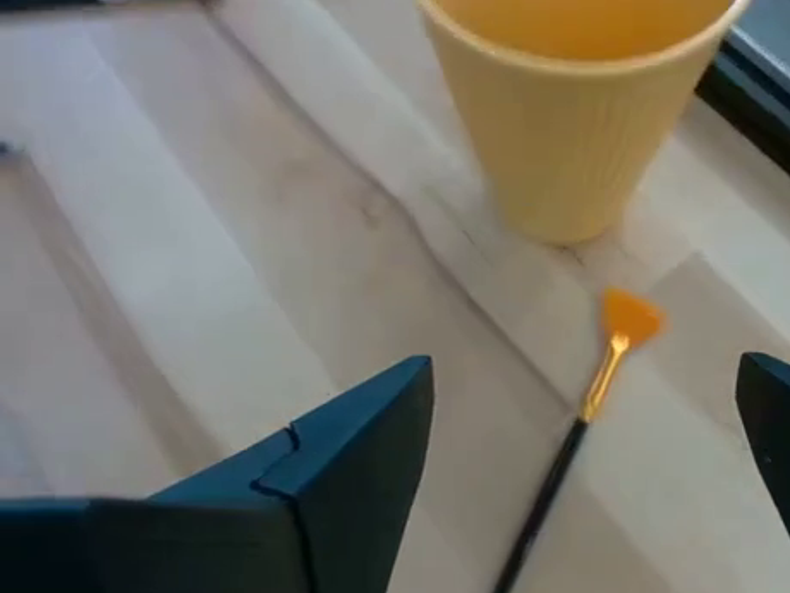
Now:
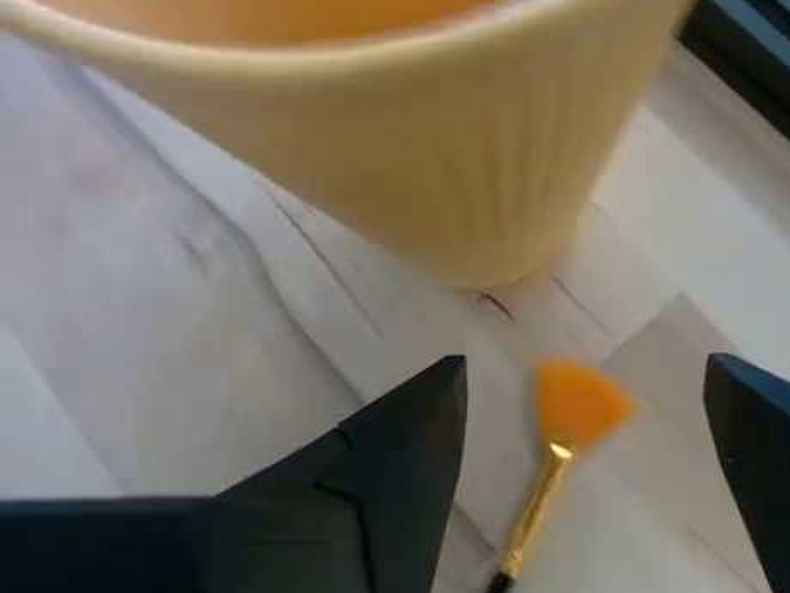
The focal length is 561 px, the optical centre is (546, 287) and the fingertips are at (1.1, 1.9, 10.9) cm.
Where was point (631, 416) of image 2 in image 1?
[667, 328]
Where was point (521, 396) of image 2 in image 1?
[590, 311]
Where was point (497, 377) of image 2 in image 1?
[573, 298]
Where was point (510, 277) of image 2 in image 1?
[584, 236]
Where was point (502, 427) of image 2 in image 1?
[576, 329]
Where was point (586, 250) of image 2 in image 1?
[634, 222]
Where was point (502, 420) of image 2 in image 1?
[577, 326]
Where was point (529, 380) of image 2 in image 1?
[596, 301]
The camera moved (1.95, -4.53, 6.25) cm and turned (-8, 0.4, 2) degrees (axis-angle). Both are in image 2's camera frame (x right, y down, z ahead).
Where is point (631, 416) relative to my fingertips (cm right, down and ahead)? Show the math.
Same point in image 1: (667, 328)
Lens distortion: small
Corrected for the turn = (667, 328) rotated by (8, -0.4, -2) degrees = (663, 245)
Parallax in y = 245 − 416 = -171 px
Pixels from centre = 245 − 287 = -42 px
Depth = (focal length × move down − pixels from centre × move ahead) ÷ parallax = (561 × (-4.53) − (-42) × 6.25) ÷ (-171) = (-2541.33 − (-262.5)) ÷ (-171) = -2278.83 ÷ (-171) = 13.3 cm
Right of the camera = (x − centre x) × depth ÷ focal length = (631 − 546) × 13.3 ÷ 561 = 2.0 cm
Down from the camera = (y − centre y) × depth ÷ focal length = (416 − 287) × 13.3 ÷ 561 = 3.1 cm
Offset = (right, down, depth) − fingertips = (2.0, 3.1, 13.3) − (1.1, 1.9, 10.9) = (0.9, 1.2, 2.4) cm
Is that point where the fingertips would close? no
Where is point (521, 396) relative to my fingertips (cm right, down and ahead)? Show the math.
Same point in image 1: (590, 311)
Lens distortion: small
Corrected for the turn = (590, 311) rotated by (8, -0.4, -2) degrees = (586, 231)
Parallax in y = 231 − 396 = -165 px
Pixels from centre = 231 − 287 = -56 px
Depth = (focal length × move down − pixels from centre × move ahead) ÷ parallax = (561 × (-4.53) − (-56) × 6.25) ÷ (-165) = (-2541.33 − (-350)) ÷ (-165) = -2191.33 ÷ (-165) = 13.3 cm
Right of the camera = (x − centre x) × depth ÷ focal length = (521 − 546) × 13.3 ÷ 561 = -0.6 cm
Down from the camera = (y − centre y) × depth ÷ focal length = (396 − 287) × 13.3 ÷ 561 = 2.6 cm
Offset = (right, down, depth) − fingertips = (-0.6, 2.6, 13.3) − (1.1, 1.9, 10.9) = (-1.7, 0.7, 2.4) cm
Is that point where the fingertips would close? no
